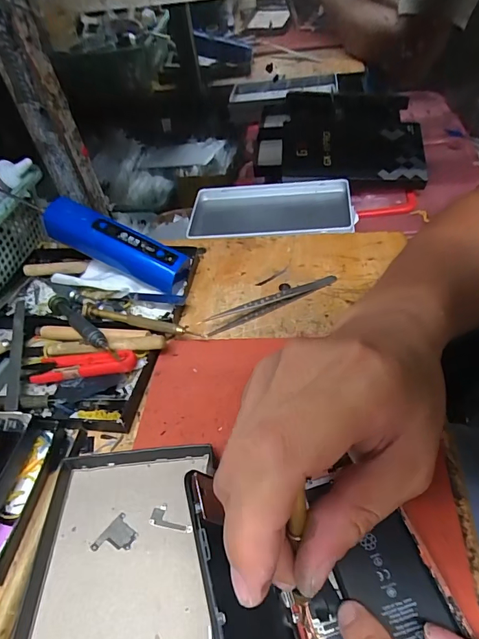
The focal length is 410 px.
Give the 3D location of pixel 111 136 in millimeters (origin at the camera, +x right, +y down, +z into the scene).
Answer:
(-227, -321, 790)

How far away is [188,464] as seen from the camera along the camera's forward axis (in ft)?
0.837

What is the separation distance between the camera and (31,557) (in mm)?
222

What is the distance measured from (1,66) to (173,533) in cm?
34.1

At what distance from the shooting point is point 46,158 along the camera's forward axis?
1.212 ft

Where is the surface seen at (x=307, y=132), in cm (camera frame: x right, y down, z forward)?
(8.4, -22.3, 52.7)

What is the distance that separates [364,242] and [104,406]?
281 mm

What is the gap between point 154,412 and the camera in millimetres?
289

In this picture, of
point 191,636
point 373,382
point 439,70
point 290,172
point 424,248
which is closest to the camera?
point 373,382

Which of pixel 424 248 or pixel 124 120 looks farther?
pixel 124 120

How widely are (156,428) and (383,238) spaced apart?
283 millimetres

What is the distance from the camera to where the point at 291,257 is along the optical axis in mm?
404

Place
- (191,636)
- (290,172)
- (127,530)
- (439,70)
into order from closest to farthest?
(191,636) < (127,530) < (290,172) < (439,70)

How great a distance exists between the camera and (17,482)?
0.264 m

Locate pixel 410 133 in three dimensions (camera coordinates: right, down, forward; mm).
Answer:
(204, -218, 512)

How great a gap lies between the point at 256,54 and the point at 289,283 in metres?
0.612

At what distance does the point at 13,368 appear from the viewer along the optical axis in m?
0.336

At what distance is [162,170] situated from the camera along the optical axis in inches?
29.07

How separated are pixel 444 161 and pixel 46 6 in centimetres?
44.9

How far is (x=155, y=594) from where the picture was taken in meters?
0.198

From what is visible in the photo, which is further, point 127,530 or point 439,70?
point 439,70

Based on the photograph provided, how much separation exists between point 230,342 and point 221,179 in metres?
0.416
